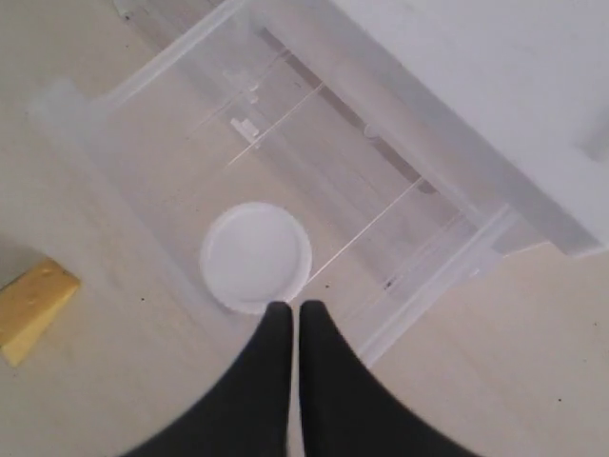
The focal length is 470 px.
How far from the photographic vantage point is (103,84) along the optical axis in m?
0.41

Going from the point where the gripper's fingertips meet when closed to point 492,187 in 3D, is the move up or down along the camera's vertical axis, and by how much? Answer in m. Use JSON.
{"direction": "up", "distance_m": 0.040}

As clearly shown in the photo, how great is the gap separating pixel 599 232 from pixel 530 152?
0.03 meters

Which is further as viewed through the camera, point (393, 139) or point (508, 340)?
point (508, 340)

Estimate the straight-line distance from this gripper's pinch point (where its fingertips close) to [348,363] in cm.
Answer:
3.5

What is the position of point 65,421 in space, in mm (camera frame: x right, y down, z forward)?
(-168, 150, 335)

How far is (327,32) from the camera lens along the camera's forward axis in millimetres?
175

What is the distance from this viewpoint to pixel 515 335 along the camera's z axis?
36.9cm

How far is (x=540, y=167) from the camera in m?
0.15

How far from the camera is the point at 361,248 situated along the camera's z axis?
0.38 metres

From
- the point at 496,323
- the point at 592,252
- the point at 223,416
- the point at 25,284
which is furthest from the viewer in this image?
the point at 496,323

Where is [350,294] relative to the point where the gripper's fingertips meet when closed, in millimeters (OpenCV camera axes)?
(38, 35, 250)

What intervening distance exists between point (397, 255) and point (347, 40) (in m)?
0.24

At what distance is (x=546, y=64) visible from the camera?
0.16 m

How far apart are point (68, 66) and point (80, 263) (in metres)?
0.18

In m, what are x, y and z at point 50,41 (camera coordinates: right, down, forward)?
(-0.224, -0.149, 0.421)

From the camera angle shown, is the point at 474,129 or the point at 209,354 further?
the point at 209,354

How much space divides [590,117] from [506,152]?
1.28 inches

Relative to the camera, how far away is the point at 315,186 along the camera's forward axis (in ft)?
1.29

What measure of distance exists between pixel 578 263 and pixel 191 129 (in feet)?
1.12

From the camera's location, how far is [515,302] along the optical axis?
376 mm

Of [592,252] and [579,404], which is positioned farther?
[579,404]

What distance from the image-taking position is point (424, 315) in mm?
369

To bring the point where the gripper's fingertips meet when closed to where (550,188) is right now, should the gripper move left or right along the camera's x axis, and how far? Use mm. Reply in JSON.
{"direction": "right", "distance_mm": 76}

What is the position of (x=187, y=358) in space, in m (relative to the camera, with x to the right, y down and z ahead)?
(-0.086, 0.111, 0.350)

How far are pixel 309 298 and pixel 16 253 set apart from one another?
22.9cm

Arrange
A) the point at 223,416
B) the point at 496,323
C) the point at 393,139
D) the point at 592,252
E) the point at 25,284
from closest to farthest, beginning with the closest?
the point at 223,416 → the point at 592,252 → the point at 393,139 → the point at 25,284 → the point at 496,323
